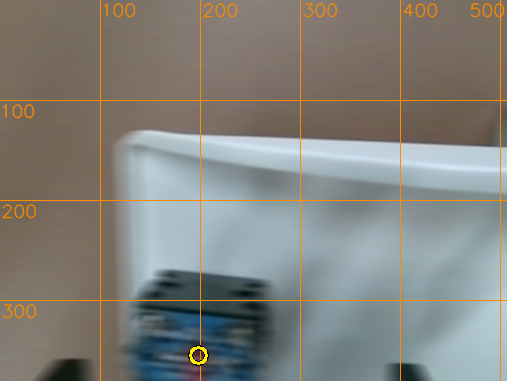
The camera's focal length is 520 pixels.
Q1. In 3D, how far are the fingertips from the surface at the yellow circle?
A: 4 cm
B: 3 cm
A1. B

